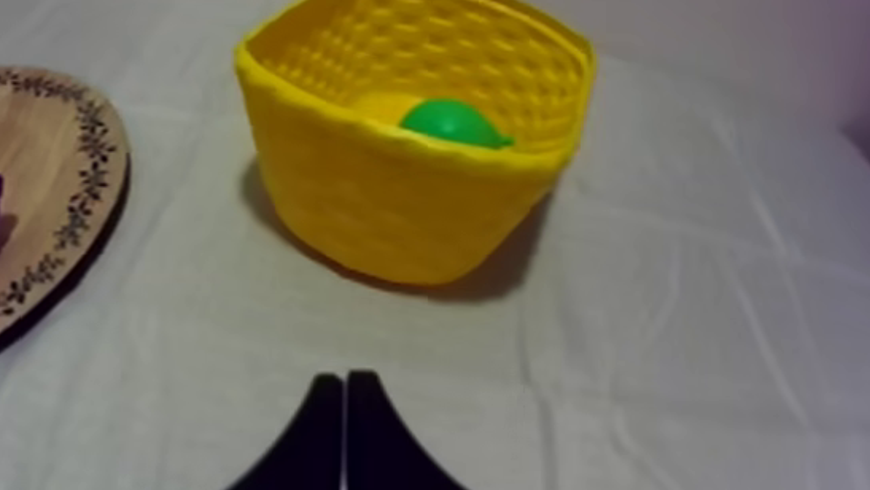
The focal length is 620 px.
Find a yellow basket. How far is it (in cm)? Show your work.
Position in the image: (390, 204)
Endpoints: (236, 68), (559, 175)
Span in pixels = sqrt((559 - 236)^2 + (175 - 68)^2) = 340 px
Real span ≈ 16.2 cm
Distance from the camera = focal length * real span / span in pixels = 620 * 16.2 / 340 = 29.5 cm
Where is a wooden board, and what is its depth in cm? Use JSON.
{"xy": [8, 126], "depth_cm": 39.0}
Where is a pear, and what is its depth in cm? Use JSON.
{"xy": [454, 123], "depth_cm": 38.2}
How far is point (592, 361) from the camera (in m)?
0.331
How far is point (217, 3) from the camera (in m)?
0.561
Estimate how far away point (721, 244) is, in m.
0.425
